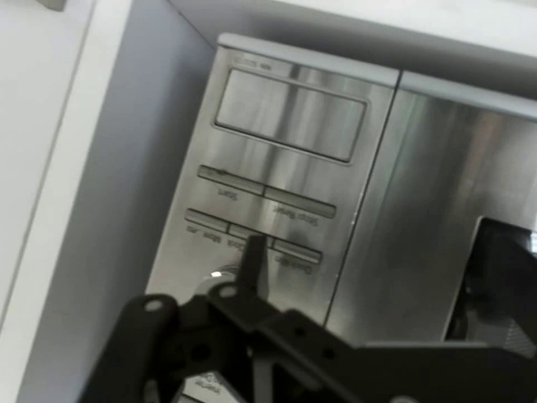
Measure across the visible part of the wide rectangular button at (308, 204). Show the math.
Physical span ≈ 3.3 cm
Endpoints: (265, 190), (334, 213)
Span in pixels = √((334 - 265)² + (213 - 190)²) = 73 px
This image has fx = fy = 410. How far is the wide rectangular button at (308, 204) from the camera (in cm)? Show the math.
Depth = focal length × physical span / span in pixels = 410 × 3.3 / 73 = 18.5 cm
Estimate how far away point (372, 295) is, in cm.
17.9
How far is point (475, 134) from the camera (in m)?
0.174
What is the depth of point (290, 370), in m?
0.086
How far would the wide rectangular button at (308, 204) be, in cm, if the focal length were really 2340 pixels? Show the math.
Depth = focal length × physical span / span in pixels = 2340 × 3.3 / 73 = 105.8 cm
